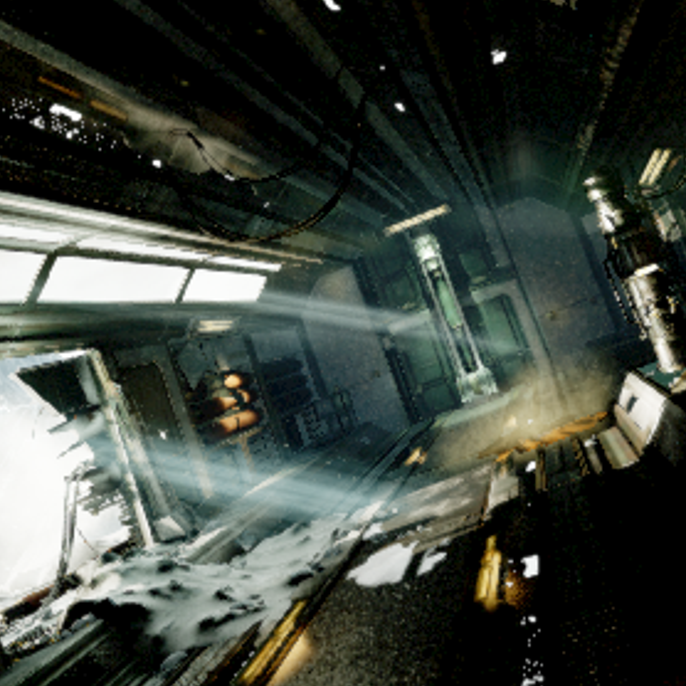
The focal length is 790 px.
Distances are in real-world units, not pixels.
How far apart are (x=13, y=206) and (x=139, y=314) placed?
4456 mm

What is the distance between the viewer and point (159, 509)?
35.3ft

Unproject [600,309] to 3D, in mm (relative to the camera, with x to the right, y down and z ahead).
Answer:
(5913, -811, 17649)

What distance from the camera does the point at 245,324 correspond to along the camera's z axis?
1582 centimetres

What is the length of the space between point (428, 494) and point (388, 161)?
18.5 ft

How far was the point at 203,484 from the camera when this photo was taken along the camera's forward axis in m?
12.1

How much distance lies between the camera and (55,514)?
75.3 feet

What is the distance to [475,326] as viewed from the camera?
60.3 ft

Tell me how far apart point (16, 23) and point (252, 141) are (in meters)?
4.86

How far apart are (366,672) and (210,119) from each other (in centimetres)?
601

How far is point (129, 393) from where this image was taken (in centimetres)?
1070

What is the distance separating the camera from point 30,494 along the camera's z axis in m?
23.9

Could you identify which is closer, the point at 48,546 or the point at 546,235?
the point at 546,235

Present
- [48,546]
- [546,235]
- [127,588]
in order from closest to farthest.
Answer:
[127,588] < [546,235] < [48,546]

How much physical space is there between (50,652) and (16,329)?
339 centimetres

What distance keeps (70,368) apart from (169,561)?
11.8 ft

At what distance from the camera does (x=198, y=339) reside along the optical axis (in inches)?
555

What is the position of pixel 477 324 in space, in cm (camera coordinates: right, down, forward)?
(318, -51, 1837)

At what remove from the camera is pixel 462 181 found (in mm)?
14456

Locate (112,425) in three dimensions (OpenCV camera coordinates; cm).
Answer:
(-292, 98, 1073)

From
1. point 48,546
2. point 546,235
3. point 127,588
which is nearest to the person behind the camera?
point 127,588
